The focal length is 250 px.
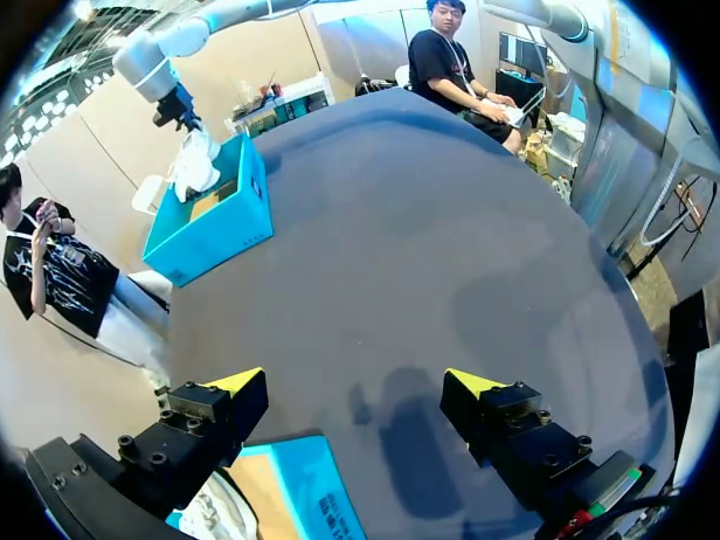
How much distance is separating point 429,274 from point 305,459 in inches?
13.70

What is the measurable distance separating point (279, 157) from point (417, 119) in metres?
0.46

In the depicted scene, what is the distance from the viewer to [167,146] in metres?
1.75

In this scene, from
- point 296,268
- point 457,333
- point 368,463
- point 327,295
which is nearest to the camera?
point 368,463

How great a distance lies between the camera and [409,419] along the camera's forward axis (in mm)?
286

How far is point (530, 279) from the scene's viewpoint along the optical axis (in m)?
0.35

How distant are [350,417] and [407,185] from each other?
46.3 centimetres

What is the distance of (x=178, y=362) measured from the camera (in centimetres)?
40.2

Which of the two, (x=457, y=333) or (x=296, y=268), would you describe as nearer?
(x=457, y=333)

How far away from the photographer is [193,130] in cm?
43.2

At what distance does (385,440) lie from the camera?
0.905ft

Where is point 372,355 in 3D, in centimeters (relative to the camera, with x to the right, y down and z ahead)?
(1.8, 12.5, 34.5)

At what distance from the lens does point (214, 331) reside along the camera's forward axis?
424mm

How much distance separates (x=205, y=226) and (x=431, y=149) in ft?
1.86

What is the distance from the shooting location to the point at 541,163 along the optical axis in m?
1.20

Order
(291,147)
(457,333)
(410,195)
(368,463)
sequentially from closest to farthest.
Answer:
(368,463) < (457,333) < (410,195) < (291,147)

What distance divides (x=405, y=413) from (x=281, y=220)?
46.6cm

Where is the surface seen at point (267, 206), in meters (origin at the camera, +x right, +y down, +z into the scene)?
(-0.224, -0.156, 0.555)

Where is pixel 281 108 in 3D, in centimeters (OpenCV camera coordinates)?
(-57.2, -119.8, 146.9)

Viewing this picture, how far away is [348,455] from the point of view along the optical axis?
0.892 feet

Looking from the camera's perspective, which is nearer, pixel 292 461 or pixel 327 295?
pixel 292 461

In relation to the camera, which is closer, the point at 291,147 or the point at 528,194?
the point at 528,194

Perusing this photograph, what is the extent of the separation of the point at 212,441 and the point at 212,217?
18.24 inches
